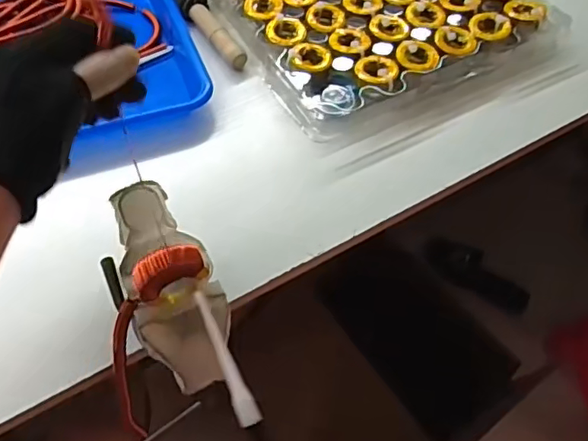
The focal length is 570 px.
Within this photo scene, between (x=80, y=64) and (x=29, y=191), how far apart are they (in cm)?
8.3

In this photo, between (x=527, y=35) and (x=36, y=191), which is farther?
(x=527, y=35)

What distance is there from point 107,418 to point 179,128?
0.862 feet

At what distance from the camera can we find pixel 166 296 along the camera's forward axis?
0.325 metres

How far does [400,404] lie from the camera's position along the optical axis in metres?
0.805

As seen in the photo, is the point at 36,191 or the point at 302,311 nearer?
the point at 36,191

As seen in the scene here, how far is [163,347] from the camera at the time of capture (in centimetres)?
31.9

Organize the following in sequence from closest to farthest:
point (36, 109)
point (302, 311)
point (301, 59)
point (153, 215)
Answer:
point (36, 109) < point (153, 215) < point (301, 59) < point (302, 311)

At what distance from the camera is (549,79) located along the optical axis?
58.0cm

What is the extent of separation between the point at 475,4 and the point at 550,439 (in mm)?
892

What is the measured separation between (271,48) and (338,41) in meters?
0.066

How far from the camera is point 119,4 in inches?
23.25

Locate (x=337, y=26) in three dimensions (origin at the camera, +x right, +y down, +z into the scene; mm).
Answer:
(42, -194, 558)

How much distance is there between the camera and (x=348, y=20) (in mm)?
565

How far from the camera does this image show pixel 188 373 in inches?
12.75

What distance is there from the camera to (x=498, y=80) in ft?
1.824

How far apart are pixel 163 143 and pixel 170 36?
129 mm

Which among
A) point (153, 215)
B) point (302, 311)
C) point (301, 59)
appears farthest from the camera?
point (302, 311)

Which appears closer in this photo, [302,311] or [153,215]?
[153,215]

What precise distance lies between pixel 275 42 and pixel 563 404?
0.937 metres

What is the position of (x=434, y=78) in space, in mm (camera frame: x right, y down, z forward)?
(131, -136, 544)

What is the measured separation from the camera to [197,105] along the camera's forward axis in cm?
51.0

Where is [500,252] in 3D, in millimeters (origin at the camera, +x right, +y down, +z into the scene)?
(514, 78, 1497)
